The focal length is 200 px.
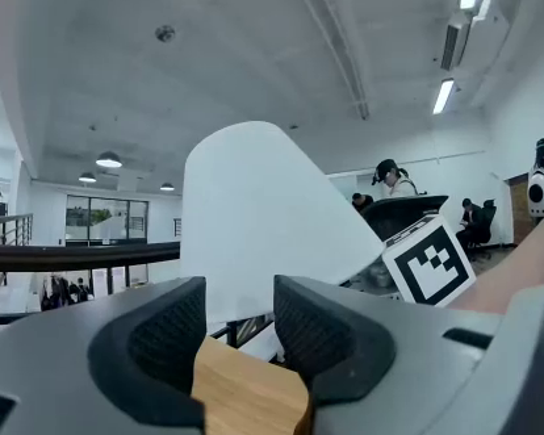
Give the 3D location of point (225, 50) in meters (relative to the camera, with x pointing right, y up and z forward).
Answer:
(-0.688, 2.664, 2.445)

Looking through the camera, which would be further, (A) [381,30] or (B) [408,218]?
(A) [381,30]

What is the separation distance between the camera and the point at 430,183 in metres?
4.319

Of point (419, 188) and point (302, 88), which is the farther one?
point (419, 188)

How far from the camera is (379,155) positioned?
15.831 ft

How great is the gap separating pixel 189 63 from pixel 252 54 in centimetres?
112.5

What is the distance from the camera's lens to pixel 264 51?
8.467 ft

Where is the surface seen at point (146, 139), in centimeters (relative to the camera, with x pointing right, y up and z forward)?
(-368.7, 220.8, 484.6)

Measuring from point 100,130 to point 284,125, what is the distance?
17.146 ft

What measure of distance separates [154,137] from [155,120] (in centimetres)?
88.9

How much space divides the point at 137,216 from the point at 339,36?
791.2 centimetres

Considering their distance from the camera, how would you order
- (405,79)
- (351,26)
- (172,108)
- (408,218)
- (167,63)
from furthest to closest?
1. (172,108)
2. (405,79)
3. (167,63)
4. (351,26)
5. (408,218)

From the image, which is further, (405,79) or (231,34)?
(405,79)

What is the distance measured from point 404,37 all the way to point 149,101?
5.051 metres

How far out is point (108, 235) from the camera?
5.861m

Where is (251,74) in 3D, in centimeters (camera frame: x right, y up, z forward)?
(-32.0, 265.3, 309.7)

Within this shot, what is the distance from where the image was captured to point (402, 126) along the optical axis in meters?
4.449

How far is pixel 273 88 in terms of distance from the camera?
361.2 centimetres

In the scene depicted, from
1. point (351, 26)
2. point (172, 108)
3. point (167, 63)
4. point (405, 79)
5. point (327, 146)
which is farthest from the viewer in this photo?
point (327, 146)

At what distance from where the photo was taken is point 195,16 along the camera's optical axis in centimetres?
170.2

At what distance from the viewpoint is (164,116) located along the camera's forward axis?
4014 millimetres

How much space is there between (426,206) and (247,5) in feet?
9.865

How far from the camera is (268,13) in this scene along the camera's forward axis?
72.48 inches
